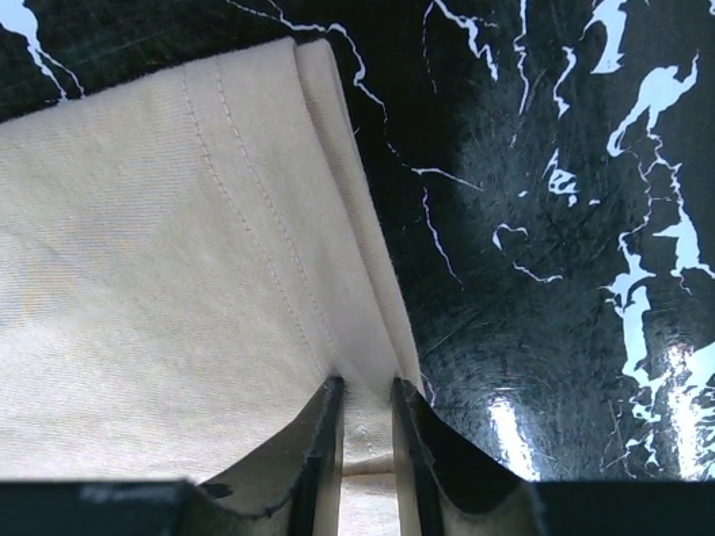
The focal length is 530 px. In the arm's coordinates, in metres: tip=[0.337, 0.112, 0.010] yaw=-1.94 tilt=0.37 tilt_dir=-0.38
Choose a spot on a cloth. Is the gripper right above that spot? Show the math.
Cloth: pixel (160, 257)
Spot straight below the gripper: (366, 392)
Error right in the image: about -0.049 m
Error up in the image: about 0.042 m
Image right, in the arm's axes = (cos(yaw), sin(yaw)) = (cos(-1.94), sin(-1.94)) = (-0.361, -0.933)
Image up, in the arm's axes = (-sin(yaw), cos(yaw)) = (0.933, -0.361)
Move = error right * image right + error up * image up = -0.049 * (-0.361, -0.933) + 0.042 * (0.933, -0.361) = (0.057, 0.031) m
Target = tip + move = (0.337, 0.112) + (0.057, 0.031) = (0.394, 0.143) m
Distance to move = sqrt(0.057^2 + 0.031^2) = 0.065 m
Lined up (within 0.02 m)? 0.065 >= 0.02, so no
